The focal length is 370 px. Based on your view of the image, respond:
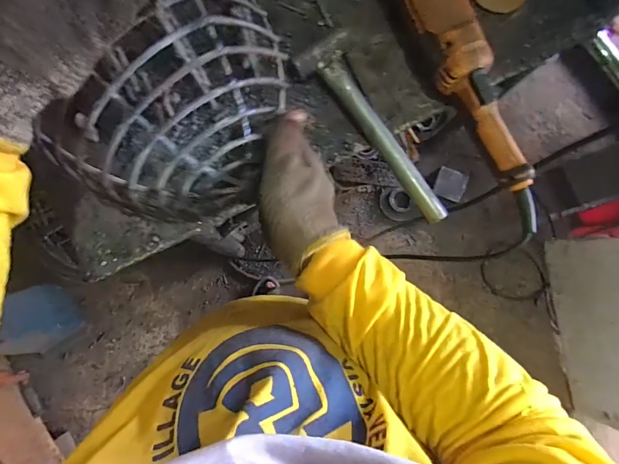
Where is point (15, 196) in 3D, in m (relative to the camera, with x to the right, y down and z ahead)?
(-0.193, -0.023, 0.245)

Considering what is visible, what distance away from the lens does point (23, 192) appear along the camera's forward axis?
253 mm

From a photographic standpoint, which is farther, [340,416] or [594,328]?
[594,328]

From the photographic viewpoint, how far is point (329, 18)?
1.472ft

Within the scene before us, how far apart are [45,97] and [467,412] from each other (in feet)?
1.168

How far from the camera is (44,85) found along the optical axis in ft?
0.738

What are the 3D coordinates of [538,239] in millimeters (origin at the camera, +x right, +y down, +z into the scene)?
(812, 26, 1324)

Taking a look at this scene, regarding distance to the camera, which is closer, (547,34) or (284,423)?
(284,423)

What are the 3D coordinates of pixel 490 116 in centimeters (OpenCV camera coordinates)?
(18.9, -12.1, 39.1)

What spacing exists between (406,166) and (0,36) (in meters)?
0.348

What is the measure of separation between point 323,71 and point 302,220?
20.9 centimetres

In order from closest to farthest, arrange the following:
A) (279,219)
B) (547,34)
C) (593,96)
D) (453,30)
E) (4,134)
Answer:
(4,134), (279,219), (453,30), (547,34), (593,96)

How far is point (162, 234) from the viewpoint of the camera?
40.3cm

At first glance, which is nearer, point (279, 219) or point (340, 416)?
point (340, 416)

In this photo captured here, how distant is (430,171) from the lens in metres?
1.348

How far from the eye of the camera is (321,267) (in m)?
0.304

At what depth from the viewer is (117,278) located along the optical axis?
50.67 inches

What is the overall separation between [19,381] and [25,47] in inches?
50.79

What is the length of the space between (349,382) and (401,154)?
247 mm

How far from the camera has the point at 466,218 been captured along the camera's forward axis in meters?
1.332

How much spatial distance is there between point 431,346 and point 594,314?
1.186 m

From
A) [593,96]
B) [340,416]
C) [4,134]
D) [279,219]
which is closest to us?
[4,134]

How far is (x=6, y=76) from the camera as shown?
8.28 inches
